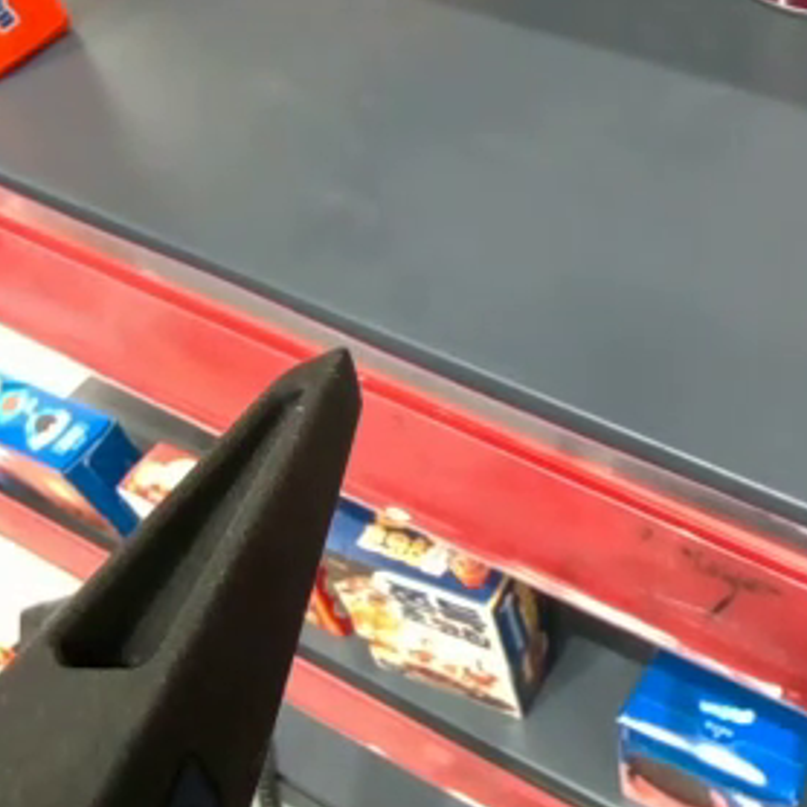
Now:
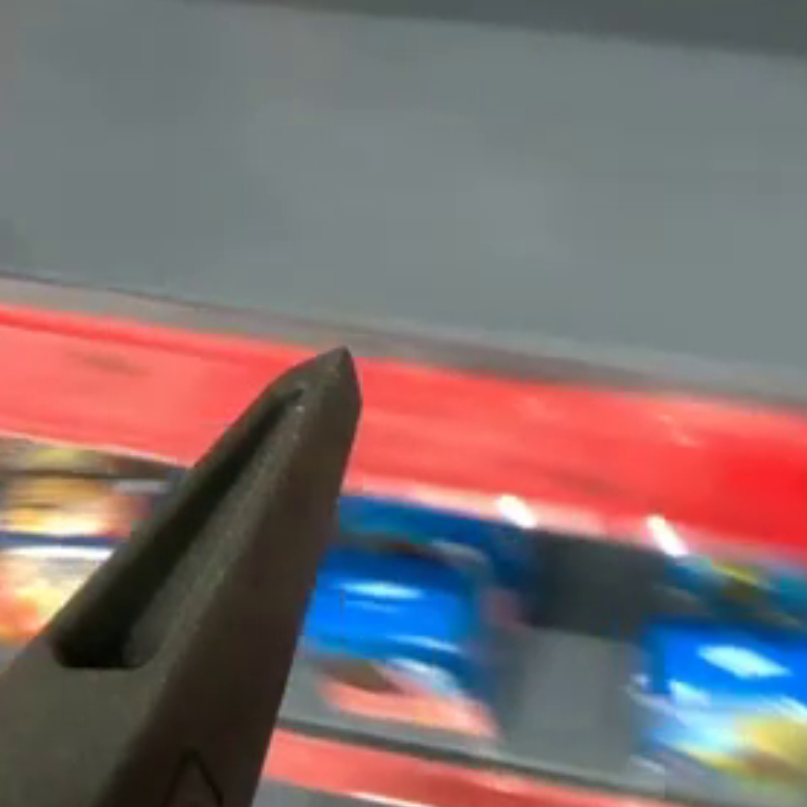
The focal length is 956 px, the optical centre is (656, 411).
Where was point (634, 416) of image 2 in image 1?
out of view
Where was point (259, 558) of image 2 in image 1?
on the gripper
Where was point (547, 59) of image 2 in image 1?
out of view
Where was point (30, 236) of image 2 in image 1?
[594, 355]
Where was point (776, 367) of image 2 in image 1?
out of view
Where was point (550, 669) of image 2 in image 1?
out of view
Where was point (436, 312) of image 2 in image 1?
out of view
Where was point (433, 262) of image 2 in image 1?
out of view
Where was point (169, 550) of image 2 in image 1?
on the gripper
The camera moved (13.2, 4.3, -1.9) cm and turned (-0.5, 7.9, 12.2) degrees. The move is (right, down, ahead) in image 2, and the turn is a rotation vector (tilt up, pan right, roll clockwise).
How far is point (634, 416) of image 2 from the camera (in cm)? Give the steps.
In image 1: out of view, so can't triangulate
Depth by eye ≈ 25.0 cm
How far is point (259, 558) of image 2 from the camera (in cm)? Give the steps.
In image 1: it moves with the camera, so can't triangulate
Depth by eye ≈ 9.1 cm
